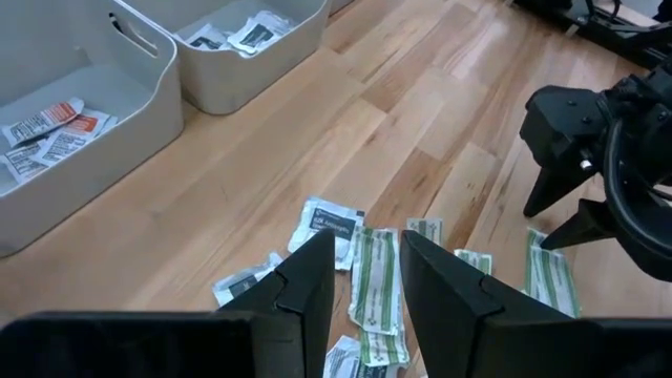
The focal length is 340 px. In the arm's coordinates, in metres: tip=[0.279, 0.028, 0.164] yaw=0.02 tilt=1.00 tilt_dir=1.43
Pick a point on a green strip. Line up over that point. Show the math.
Green strip: at (389, 279)
Where the gripper would land: (302, 351)
Offset right in the picture ≈ 0.065 m
Offset up in the picture ≈ 0.053 m
Picture right, in the arm's axes = (cos(yaw), sin(yaw)) = (cos(0.02), sin(0.02)) = (1.000, 0.020)
Picture up, in the arm's axes = (-sin(yaw), cos(yaw)) = (-0.020, 1.000)
Move = offset right · picture right + offset up · picture up = 0.065 · (1.000, 0.020) + 0.053 · (-0.020, 1.000) = (0.064, 0.054) m
Target = tip + move = (0.279, 0.028) + (0.064, 0.054) = (0.343, 0.082) m
Length of the move = √(0.064² + 0.054²) = 0.084 m
Already lined up (within 0.02 m)? 0.084 ≥ 0.02, so no
